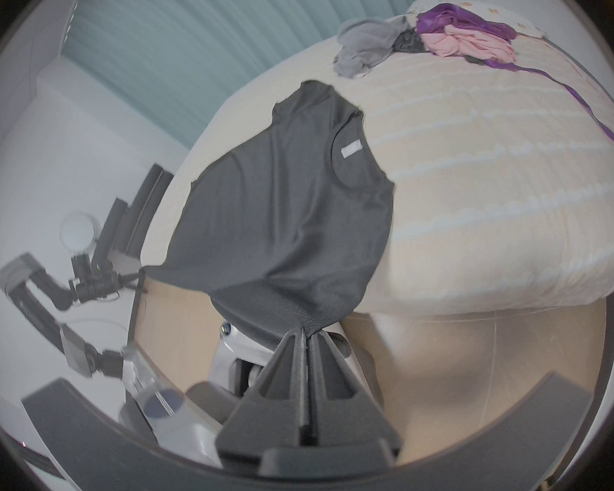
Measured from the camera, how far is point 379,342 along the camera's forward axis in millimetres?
496

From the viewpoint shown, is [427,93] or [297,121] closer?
[427,93]

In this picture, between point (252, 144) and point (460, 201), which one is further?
point (252, 144)

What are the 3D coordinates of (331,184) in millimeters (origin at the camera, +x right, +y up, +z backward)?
(35, 85, -240)

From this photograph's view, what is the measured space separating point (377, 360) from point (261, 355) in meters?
0.347

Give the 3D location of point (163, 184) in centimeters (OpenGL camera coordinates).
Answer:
(-186.8, 78.6, -183.8)

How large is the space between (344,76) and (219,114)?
111.3 centimetres

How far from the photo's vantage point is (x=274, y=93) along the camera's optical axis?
54.0cm

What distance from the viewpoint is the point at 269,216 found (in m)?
0.281

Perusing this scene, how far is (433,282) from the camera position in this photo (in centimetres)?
15.3

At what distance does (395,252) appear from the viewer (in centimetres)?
17.4

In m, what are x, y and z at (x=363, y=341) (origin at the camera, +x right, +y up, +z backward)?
(0.188, -0.316, -0.535)

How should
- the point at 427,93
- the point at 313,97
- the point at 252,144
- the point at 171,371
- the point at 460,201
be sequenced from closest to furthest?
the point at 460,201 < the point at 427,93 < the point at 313,97 < the point at 252,144 < the point at 171,371

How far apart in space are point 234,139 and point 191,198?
0.250m

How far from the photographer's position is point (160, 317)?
130.3cm

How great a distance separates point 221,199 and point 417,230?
0.404 m

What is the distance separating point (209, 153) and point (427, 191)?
2.528 feet

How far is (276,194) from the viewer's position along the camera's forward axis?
11.36 inches

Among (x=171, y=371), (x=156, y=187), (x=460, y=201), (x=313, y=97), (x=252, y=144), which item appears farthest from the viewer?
(x=156, y=187)

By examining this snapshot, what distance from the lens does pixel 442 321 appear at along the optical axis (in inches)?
16.91

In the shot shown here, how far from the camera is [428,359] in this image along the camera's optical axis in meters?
0.398

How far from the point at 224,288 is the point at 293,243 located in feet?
0.481
